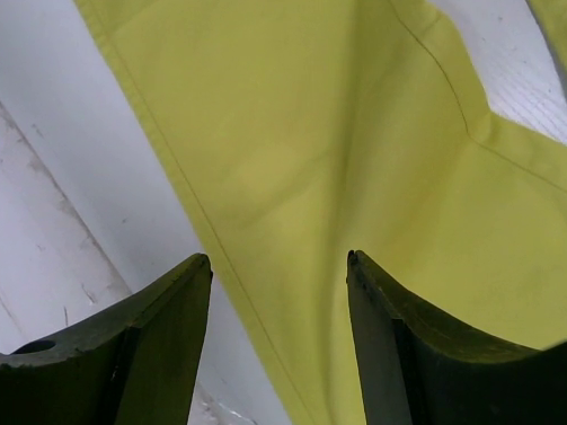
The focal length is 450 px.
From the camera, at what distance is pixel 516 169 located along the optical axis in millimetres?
255

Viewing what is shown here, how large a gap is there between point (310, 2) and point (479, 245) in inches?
7.26

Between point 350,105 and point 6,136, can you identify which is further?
point 6,136

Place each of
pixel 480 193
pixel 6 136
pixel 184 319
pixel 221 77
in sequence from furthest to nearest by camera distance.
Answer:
1. pixel 6 136
2. pixel 221 77
3. pixel 480 193
4. pixel 184 319

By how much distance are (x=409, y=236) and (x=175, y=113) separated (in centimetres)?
17.7

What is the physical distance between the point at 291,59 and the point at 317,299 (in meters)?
0.15

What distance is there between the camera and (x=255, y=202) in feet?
0.97

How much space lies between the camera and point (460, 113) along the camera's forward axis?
260 mm

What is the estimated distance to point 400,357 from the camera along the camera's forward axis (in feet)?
0.24

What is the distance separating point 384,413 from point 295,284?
204 millimetres

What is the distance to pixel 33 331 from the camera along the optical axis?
0.34 m

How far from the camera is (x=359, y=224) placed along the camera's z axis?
0.28 meters

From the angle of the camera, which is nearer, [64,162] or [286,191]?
[286,191]

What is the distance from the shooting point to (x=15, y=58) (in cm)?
34.5

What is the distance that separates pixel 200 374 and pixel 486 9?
0.987 ft

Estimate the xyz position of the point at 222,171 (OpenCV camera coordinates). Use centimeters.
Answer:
(-4.1, -2.7, 30.0)

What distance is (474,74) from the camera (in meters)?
0.26

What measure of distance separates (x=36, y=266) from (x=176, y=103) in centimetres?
16.7

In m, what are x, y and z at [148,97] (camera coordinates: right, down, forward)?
(-0.095, -0.081, 0.314)

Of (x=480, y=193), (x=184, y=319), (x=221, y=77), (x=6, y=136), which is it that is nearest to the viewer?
(x=184, y=319)

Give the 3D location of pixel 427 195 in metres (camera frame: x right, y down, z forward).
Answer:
(0.087, -0.010, 0.265)

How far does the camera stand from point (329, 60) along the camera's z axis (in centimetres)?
28.0
